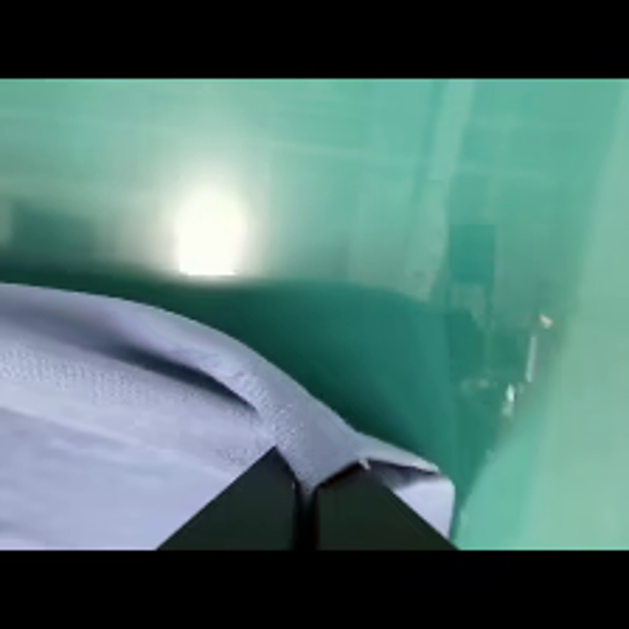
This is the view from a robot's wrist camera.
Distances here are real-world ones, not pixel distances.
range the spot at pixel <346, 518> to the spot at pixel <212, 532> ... 24 mm.
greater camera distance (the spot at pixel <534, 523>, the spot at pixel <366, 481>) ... The spot at pixel <534, 523>.
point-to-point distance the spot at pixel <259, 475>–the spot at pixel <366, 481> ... 22 mm.
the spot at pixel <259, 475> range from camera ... 135 mm.
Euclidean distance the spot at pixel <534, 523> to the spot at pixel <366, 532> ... 179 mm.
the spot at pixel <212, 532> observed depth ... 110 mm.
